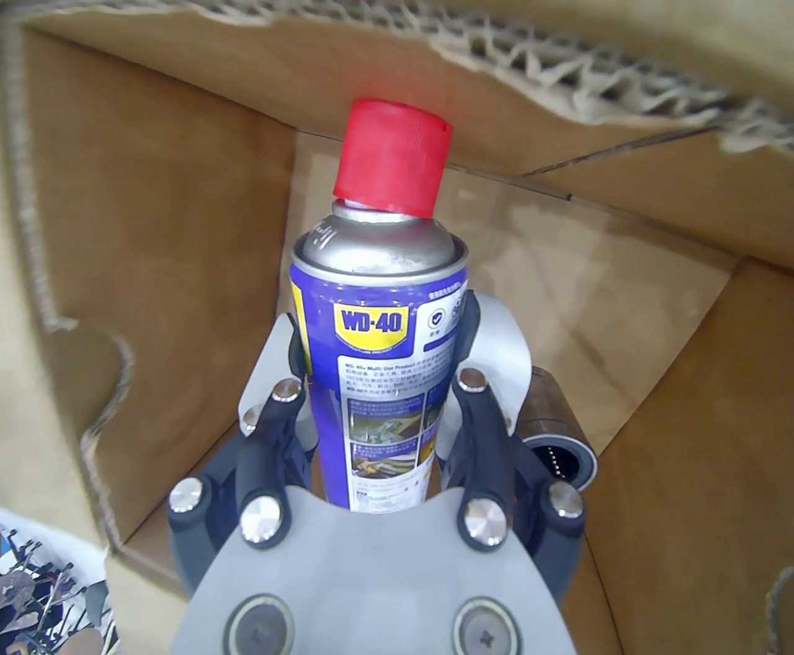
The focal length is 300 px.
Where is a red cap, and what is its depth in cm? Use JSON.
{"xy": [391, 157], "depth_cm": 7.9}
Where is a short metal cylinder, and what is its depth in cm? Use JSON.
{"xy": [556, 428], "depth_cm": 15.4}
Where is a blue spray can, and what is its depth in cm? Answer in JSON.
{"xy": [378, 348], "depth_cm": 8.8}
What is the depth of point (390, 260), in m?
0.082
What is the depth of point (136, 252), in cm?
10.6
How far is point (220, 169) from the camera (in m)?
0.132
